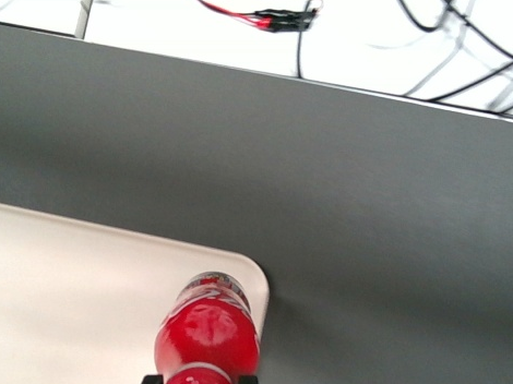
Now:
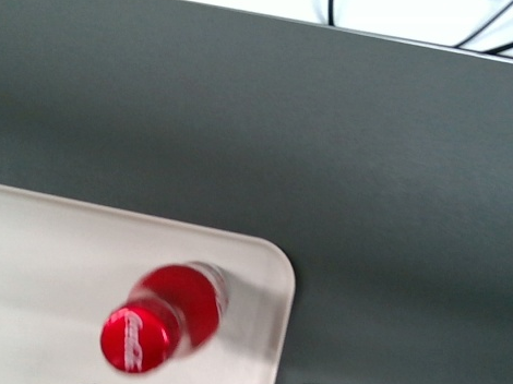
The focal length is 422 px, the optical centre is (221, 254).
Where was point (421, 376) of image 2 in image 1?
[376, 372]
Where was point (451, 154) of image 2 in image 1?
[400, 184]
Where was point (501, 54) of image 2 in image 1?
[440, 101]
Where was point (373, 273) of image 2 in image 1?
[335, 284]
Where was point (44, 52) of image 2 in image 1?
[61, 99]
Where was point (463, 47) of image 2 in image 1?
[409, 96]
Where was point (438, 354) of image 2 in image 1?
[390, 352]
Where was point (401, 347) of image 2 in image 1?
[359, 346]
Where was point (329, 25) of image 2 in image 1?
[298, 78]
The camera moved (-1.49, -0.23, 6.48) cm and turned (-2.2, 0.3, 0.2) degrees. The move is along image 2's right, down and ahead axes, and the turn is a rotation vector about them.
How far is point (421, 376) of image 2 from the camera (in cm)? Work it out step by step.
Match in image 1: (376, 372)
Lens distortion: small
Without the rotation = (376, 372) rotated by (2.2, -0.3, -0.2) degrees = (372, 354)
Disparity in x = 372 - 421 = -49 px
Pixels from centre = 372 - 221 = 151 px
Depth = (focal length * move right - pixels from centre * move ahead) / disparity = (422 * (-1.49) - 151 * 6.48) / (-49) = (-628.78 - 978.48) / (-49) = -1607.26 / (-49) = 32.8 cm
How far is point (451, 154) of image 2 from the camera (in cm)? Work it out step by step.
Match in image 1: (400, 184)
Lens distortion: small
Without the rotation = (400, 184) rotated by (2.2, -0.3, -0.2) degrees = (398, 167)
Disparity in x = 398 - 451 = -53 px
Pixels from centre = 398 - 221 = 177 px
Depth = (focal length * move right - pixels from centre * move ahead) / disparity = (422 * (-1.49) - 177 * 6.48) / (-53) = (-628.78 - 1146.96) / (-53) = -1775.74 / (-53) = 33.5 cm
